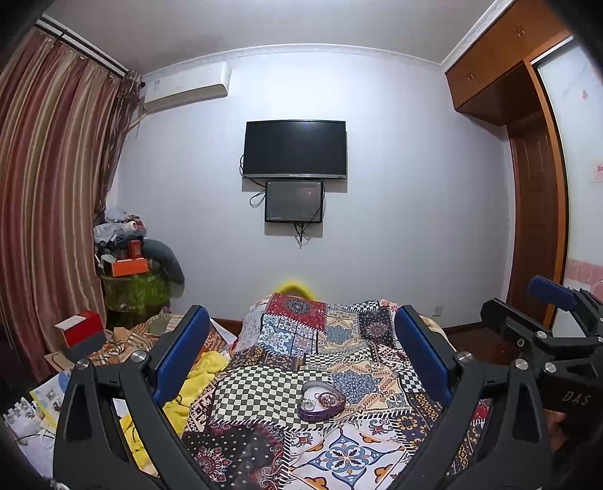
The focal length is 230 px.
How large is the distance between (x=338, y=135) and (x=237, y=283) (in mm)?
1316

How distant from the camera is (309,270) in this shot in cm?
167.3

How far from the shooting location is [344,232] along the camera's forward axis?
5.375 ft

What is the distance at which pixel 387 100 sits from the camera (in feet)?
5.03

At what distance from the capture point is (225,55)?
4.929 ft

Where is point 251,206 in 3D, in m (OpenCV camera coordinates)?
(-0.362, -0.264, 1.641)

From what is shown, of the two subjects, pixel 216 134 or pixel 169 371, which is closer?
pixel 169 371

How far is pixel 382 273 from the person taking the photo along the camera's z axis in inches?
65.38

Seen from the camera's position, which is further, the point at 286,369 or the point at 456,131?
the point at 456,131

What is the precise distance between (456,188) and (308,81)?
58.71 inches

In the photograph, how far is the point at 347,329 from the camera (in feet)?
2.90

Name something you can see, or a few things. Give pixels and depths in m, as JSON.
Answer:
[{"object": "purple heart-shaped jewelry box", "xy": [321, 400], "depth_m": 0.394}, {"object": "patchwork bedspread", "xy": [264, 392], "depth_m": 0.427}]

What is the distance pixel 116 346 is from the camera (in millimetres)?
685

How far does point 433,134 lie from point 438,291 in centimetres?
130.4

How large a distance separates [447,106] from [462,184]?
73.4 cm

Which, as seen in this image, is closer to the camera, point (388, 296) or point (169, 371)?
point (169, 371)

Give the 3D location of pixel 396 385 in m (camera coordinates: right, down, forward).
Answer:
(0.218, 0.329, 0.427)

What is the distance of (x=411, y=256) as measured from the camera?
164.0 cm
